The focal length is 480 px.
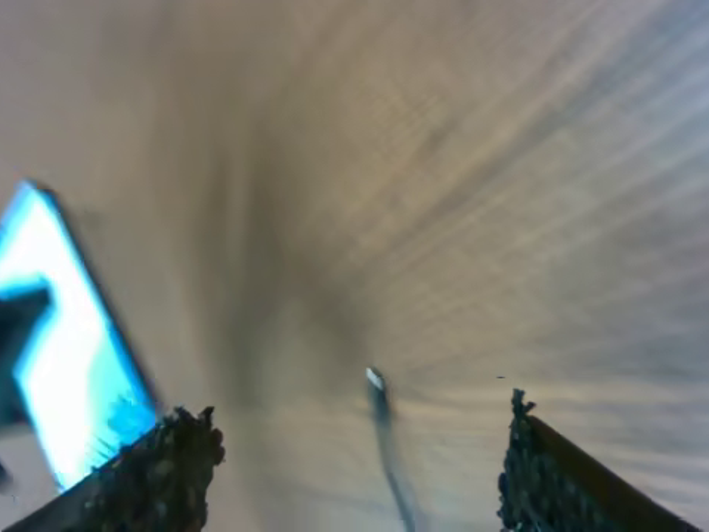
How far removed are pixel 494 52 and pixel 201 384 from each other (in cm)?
53.0

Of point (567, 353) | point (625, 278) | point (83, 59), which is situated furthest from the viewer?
point (83, 59)

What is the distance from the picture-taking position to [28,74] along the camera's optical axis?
46.8 cm

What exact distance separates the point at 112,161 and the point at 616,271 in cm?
69.7

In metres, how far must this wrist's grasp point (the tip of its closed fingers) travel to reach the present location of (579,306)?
0.128

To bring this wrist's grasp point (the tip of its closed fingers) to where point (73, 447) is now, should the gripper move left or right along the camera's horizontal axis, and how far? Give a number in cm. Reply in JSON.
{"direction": "left", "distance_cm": 12.8}

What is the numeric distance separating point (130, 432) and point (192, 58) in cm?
34.6

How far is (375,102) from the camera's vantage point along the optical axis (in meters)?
0.254

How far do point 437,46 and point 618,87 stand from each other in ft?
0.279

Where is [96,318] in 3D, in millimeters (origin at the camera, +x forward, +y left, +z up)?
(213, 114, -23)

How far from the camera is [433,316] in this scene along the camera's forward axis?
25.2 centimetres

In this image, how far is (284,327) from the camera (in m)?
0.389

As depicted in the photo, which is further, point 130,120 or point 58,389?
point 130,120

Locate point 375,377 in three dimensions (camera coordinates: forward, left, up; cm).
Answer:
(30.3, -1.4, -7.0)

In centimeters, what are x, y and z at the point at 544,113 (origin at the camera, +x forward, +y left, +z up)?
(18.2, -7.3, 5.9)

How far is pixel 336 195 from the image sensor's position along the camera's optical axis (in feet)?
0.975

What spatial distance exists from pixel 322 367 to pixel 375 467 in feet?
0.257

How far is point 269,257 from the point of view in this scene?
0.384 m

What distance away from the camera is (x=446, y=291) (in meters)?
0.241

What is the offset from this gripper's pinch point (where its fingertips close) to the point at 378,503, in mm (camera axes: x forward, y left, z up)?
(235, -15, -129)

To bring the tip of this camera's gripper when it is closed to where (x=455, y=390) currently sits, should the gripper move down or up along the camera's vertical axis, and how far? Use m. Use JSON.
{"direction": "down", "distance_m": 0.031}

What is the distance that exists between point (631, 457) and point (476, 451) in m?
0.081

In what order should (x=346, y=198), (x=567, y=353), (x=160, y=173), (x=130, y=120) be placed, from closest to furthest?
(x=567, y=353)
(x=346, y=198)
(x=160, y=173)
(x=130, y=120)

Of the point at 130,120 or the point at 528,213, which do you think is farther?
the point at 130,120

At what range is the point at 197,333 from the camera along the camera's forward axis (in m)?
0.573

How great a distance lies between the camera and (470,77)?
205 millimetres

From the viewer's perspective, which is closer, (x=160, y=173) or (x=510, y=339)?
(x=510, y=339)
